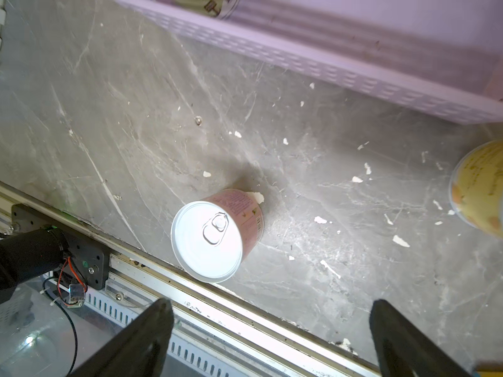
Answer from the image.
The gap from the gripper tips to the yellow can at (494, 202) is around 6.3 in.
Looking down the gripper's axis, the fingertips are behind the pink can at (210, 238) by 3.8 in.
To line the gripper up with the pink can at (210, 238), it needs to move 2.1 in to the left.
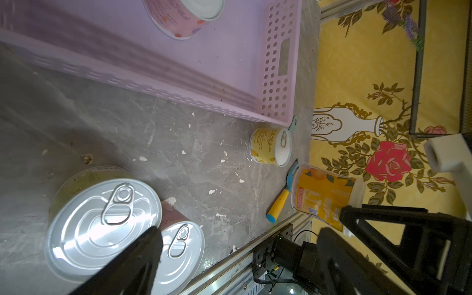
The gap from the gripper tips to the loose yellow can at (266, 145) is around 9.6 in.
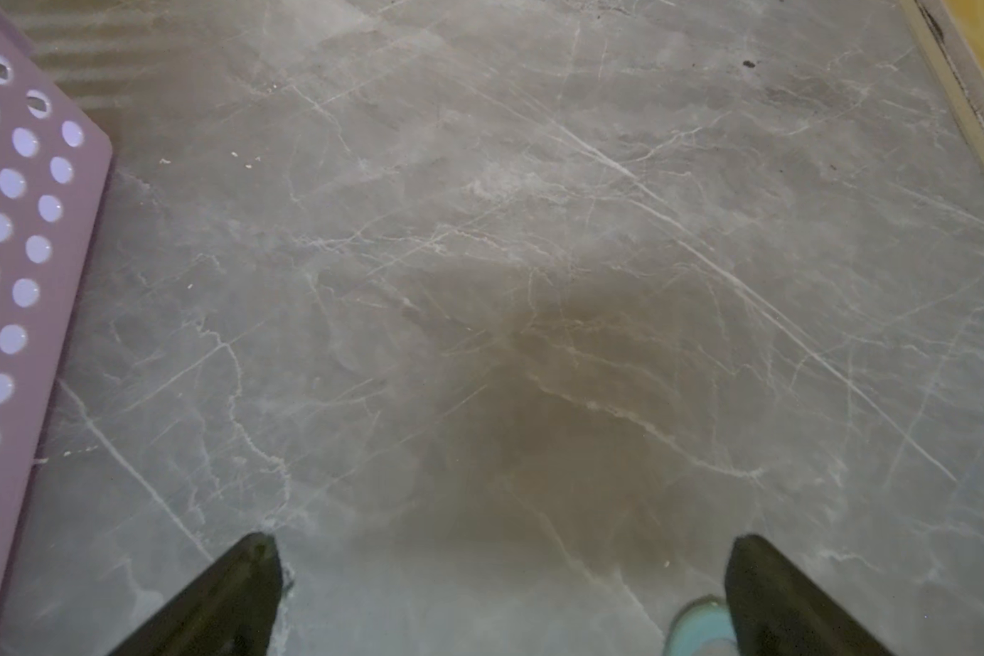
The gap from the gripper tips to the blue brush at (687, 639) is around 3.8 in.
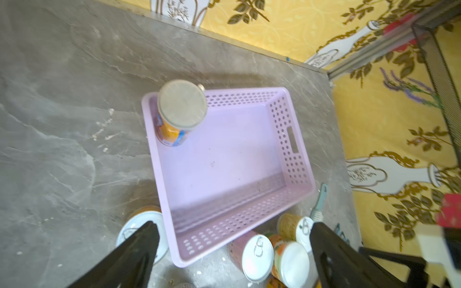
The gap from the gripper tips to the lavender basket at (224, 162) is around 11.4 in.
